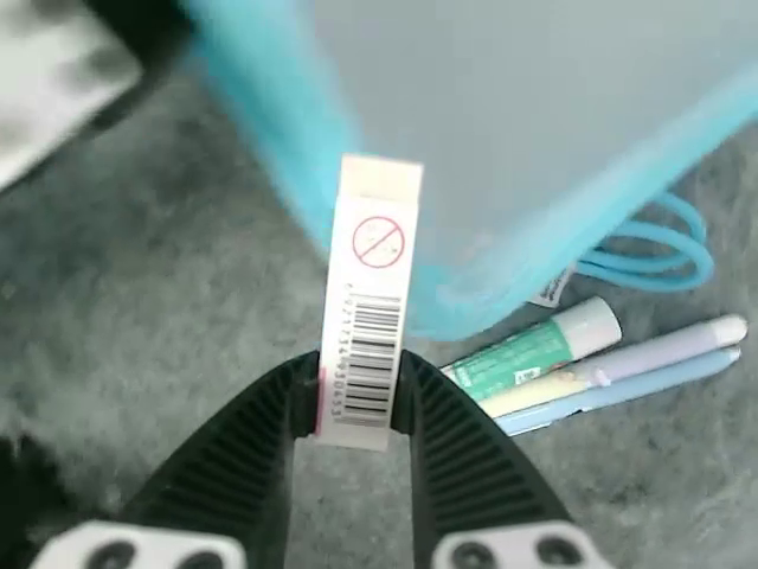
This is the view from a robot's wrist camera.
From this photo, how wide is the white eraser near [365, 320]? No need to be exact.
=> 17 millimeters.
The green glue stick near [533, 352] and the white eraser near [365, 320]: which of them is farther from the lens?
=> The green glue stick.
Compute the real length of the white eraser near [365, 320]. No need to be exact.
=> 65 millimeters.
